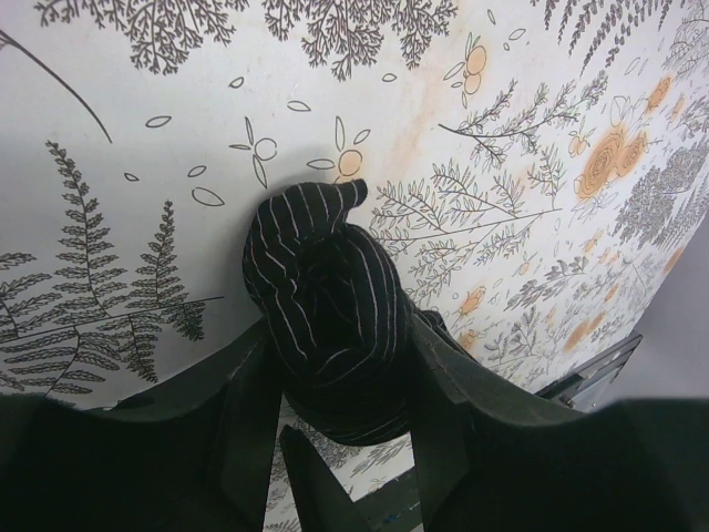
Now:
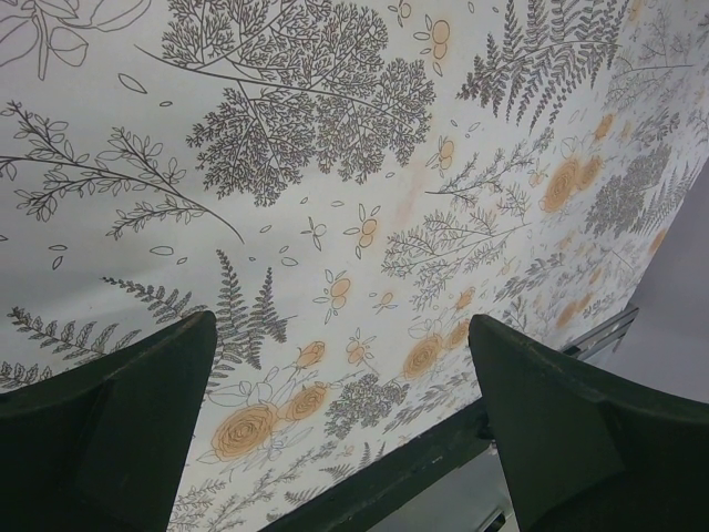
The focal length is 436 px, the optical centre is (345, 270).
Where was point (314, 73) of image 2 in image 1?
out of view
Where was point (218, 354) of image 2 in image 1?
[69, 351]
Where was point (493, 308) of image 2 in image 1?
[503, 319]
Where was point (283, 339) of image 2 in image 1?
[197, 335]
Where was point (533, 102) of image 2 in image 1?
[594, 23]
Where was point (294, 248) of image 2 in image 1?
[216, 173]
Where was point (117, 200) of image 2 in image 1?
out of view
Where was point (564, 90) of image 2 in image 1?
[631, 18]
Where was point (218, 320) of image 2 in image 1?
[64, 289]
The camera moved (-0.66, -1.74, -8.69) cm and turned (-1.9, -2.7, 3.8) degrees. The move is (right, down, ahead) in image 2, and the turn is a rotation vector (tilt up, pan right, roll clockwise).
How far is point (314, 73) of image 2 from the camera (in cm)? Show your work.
Match in image 1: out of view, so can't triangulate
Estimated depth: about 16.7 cm
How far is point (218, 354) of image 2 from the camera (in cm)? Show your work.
Match in image 1: (69, 351)
Lens distortion: small
Corrected for the turn = (69, 351) rotated by (1.9, 2.7, -3.8) degrees = (104, 351)
Parallax in x = 104 - 218 = -114 px
Pixels from centre = 104 - 345 = -241 px
Depth = (focal length * move right - pixels from centre * move ahead) / parallax = (436 * (-0.66) - (-241) * (-8.69)) / (-114) = (-287.76 - 2094.29) / (-114) = -2382.05 / (-114) = 20.9 cm
